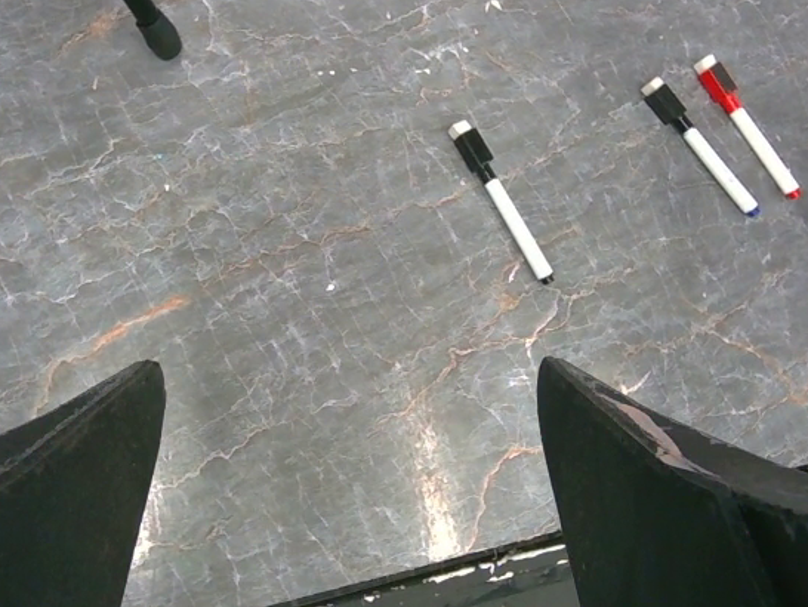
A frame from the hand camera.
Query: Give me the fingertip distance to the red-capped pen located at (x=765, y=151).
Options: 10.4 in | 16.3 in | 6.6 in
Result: 16.3 in
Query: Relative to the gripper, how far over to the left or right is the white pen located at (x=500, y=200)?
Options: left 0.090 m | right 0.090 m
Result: right 0.090 m
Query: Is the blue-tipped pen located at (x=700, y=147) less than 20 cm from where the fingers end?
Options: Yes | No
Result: No
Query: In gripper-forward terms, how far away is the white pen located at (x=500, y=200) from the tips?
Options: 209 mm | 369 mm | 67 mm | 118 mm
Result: 209 mm
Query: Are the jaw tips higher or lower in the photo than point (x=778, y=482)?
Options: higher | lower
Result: higher
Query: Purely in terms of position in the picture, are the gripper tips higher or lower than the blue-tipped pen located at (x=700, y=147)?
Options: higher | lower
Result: lower
